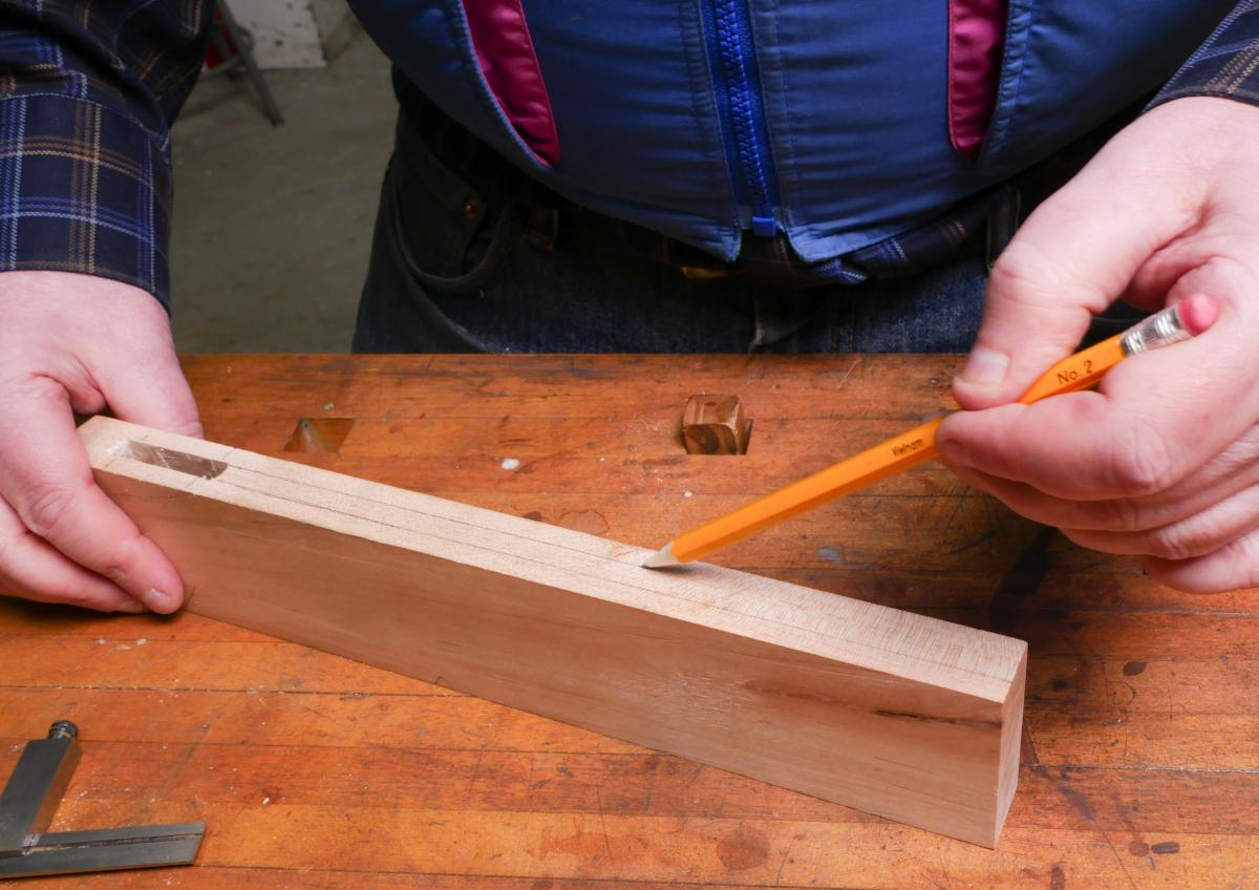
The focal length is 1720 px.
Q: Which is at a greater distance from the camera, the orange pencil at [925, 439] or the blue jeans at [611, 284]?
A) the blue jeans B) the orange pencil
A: A) the blue jeans
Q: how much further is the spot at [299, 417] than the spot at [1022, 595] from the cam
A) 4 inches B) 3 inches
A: A) 4 inches
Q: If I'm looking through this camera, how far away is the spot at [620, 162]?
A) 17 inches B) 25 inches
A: B) 25 inches
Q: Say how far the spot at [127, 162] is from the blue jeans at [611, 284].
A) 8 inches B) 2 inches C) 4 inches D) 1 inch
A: A) 8 inches
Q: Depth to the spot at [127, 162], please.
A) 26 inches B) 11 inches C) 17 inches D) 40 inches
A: A) 26 inches
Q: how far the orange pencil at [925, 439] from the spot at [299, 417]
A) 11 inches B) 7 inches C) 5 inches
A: A) 11 inches
